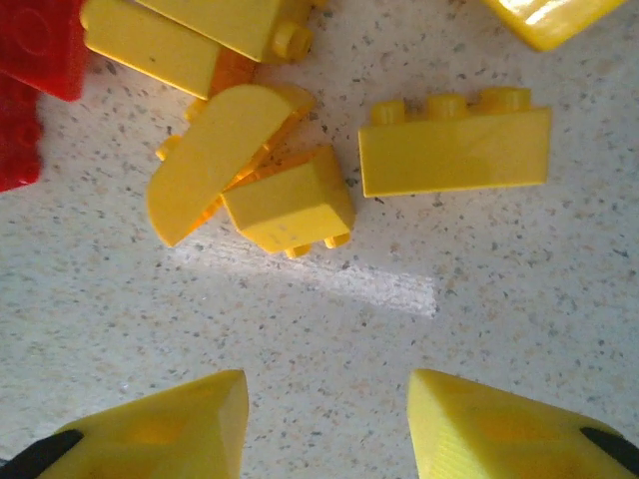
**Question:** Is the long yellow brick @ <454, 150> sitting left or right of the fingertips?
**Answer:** right

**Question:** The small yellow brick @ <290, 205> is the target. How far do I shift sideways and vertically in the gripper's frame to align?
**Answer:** 0.01m left, 0.03m up

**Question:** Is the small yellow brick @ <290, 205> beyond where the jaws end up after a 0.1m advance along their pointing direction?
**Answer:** no

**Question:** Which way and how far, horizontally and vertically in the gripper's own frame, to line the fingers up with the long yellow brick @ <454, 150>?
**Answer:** 0.03m right, 0.05m up

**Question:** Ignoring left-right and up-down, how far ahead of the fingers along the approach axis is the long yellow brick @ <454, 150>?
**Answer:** 0.03m

